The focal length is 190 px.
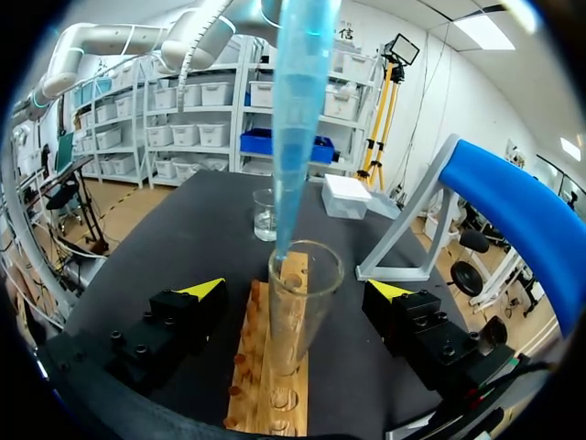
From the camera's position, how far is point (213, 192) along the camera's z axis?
49.7cm

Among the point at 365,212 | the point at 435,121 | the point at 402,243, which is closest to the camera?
the point at 402,243

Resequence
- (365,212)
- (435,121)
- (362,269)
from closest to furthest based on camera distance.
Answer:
(362,269) → (365,212) → (435,121)

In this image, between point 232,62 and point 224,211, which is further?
point 232,62

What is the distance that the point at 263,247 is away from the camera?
354mm

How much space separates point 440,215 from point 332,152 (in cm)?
147.5

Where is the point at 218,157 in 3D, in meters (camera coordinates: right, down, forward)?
(-0.883, -0.640, 1.980)

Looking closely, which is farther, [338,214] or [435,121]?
[435,121]

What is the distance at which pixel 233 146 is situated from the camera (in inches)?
65.96

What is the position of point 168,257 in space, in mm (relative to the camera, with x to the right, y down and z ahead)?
(-228, 76, 283)

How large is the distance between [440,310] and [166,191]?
2500 millimetres

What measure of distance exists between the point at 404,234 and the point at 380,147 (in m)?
1.510

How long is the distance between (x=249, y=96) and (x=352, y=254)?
1717 mm

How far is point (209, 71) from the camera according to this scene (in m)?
1.405

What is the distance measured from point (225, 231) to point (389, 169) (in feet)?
7.848

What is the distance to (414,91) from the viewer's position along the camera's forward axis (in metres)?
1.689

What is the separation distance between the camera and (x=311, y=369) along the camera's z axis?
6.82 inches

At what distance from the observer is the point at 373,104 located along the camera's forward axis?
1396 mm

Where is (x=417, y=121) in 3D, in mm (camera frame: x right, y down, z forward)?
(1536, -1178, 1896)

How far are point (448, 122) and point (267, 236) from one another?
2912 mm

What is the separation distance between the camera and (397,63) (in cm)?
114.8

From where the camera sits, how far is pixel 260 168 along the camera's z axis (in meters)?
1.967
